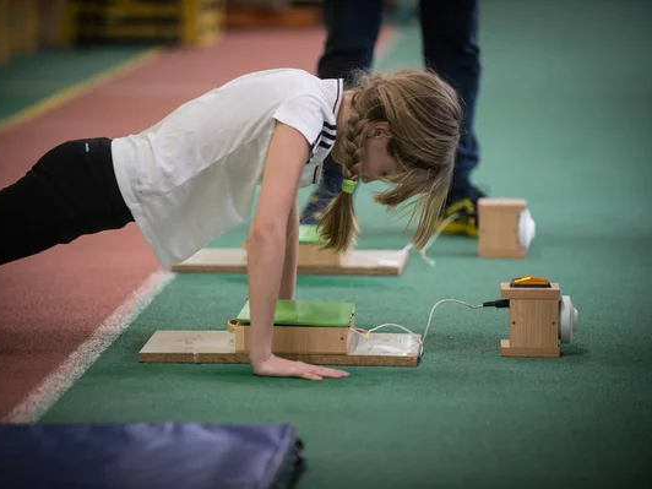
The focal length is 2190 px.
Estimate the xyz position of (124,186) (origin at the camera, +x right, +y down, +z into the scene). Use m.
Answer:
(-0.48, -0.14, 5.24)

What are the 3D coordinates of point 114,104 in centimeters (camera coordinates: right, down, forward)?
(-130, -86, 1351)

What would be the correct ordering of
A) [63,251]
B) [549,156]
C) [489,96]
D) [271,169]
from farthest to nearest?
[489,96], [549,156], [63,251], [271,169]

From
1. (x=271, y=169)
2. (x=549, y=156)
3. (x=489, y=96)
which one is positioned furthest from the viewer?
(x=489, y=96)

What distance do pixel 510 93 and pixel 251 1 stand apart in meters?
11.2

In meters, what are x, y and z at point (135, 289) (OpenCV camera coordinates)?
(-0.58, 0.14, 6.62)

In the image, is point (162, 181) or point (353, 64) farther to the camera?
point (353, 64)

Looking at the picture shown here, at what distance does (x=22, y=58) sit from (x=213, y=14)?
413 centimetres

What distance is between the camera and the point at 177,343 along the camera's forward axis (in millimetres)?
5369

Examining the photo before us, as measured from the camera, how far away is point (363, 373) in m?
5.12

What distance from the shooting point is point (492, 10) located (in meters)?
26.0

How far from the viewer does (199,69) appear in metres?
16.9

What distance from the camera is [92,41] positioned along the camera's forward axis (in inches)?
785

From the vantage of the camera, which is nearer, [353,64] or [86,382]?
[86,382]

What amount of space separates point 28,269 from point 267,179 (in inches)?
91.5

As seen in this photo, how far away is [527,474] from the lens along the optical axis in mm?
4063

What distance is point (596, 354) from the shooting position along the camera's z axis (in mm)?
5401

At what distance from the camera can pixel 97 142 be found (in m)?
5.34

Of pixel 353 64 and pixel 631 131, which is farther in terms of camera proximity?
pixel 631 131

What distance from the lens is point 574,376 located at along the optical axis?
5077mm

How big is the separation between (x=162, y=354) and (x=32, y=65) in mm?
11999

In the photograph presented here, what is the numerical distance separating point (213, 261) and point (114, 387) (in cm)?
213

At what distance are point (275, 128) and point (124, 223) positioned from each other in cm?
53
